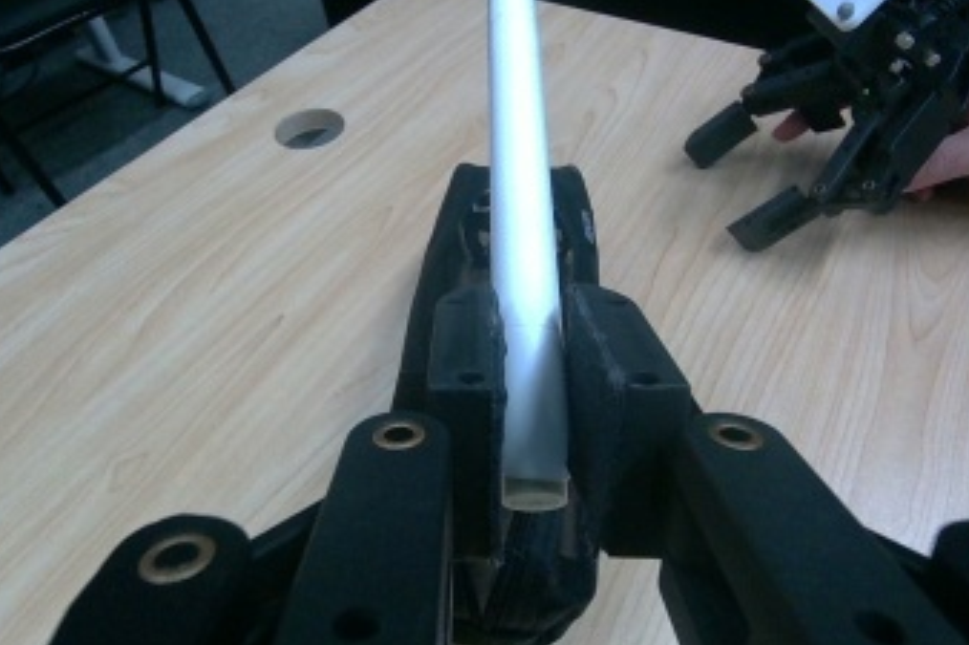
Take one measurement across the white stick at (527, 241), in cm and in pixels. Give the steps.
Real span ≈ 1.2 cm
Edge pixels: (492, 243), (555, 240)
Span in pixels = √((555 − 492)² + (243 − 240)²) = 63 px
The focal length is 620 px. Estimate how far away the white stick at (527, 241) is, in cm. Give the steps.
Depth = focal length × real span ÷ span in pixels = 620 × 1.2 ÷ 63 = 11.8 cm
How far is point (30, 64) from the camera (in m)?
1.74
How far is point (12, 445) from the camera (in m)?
0.29
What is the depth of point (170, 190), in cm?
40.2
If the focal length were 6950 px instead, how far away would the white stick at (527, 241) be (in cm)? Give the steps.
Depth = focal length × real span ÷ span in pixels = 6950 × 1.2 ÷ 63 = 132.4 cm
